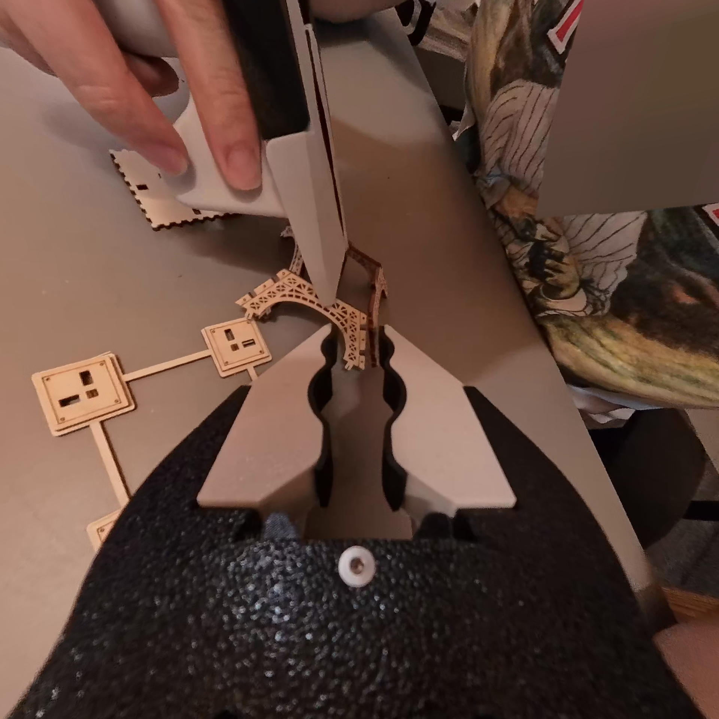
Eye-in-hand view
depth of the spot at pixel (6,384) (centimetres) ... 10.9
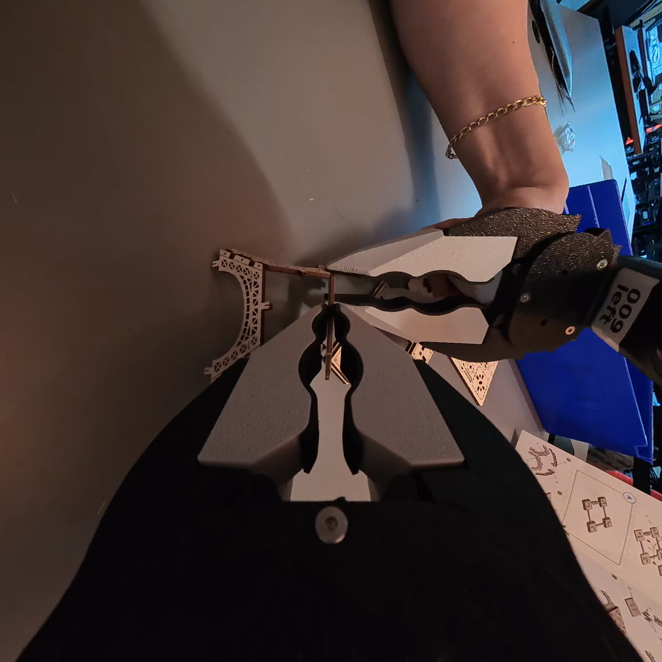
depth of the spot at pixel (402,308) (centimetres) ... 16.2
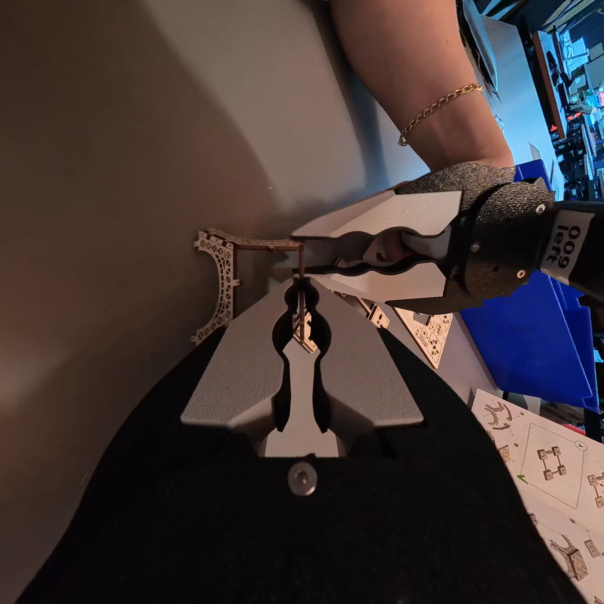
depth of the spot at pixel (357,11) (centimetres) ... 23.2
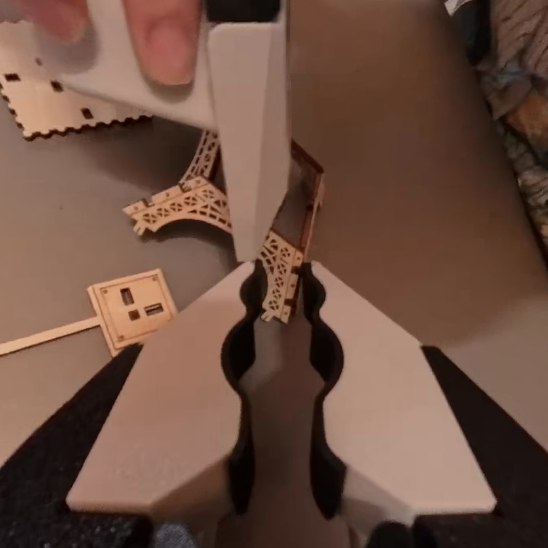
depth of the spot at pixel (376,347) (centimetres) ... 9.4
